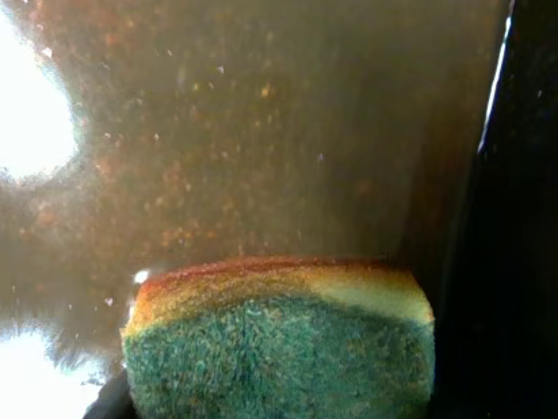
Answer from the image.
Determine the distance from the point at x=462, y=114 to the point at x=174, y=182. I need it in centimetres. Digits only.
6.4
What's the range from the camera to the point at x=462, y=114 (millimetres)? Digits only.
96
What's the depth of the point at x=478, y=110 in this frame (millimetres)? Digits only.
96
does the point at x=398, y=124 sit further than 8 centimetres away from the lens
yes
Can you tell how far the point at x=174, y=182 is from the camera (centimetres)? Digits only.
9.3
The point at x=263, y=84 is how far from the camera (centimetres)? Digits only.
9.2
